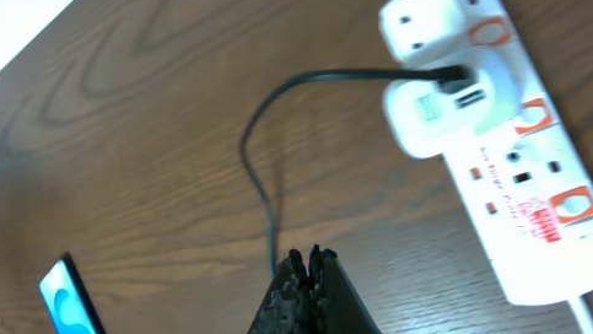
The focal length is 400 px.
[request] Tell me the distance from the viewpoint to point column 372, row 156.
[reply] 11.8 in.
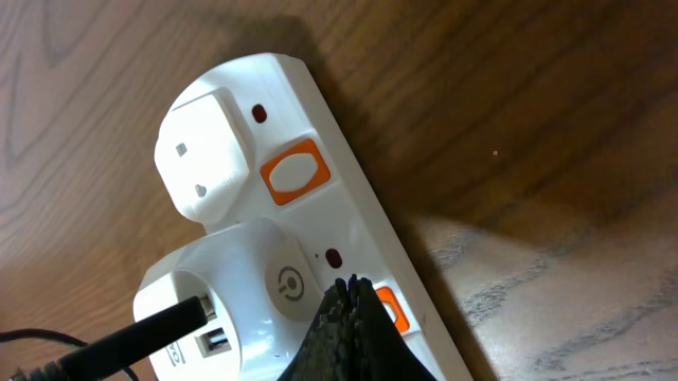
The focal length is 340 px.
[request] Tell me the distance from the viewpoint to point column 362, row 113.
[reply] 5.0 in.
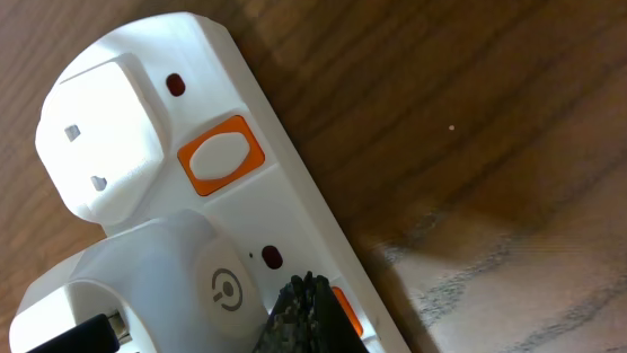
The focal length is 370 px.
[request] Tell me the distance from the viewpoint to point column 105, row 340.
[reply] 2.7 in.
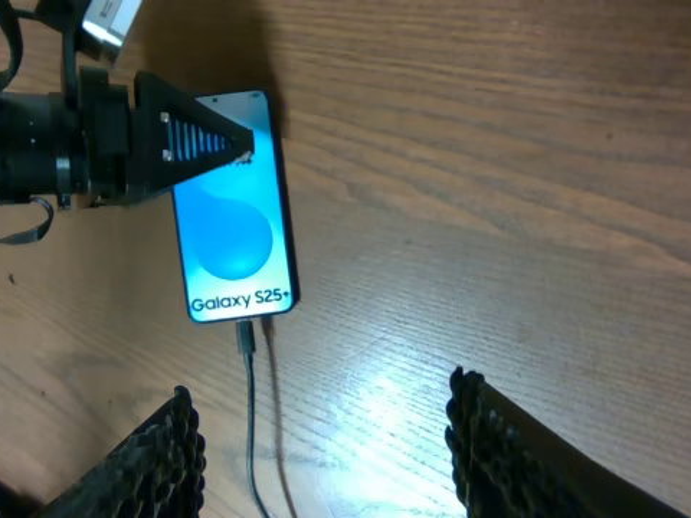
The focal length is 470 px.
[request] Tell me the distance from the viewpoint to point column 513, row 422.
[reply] 3.0 in.
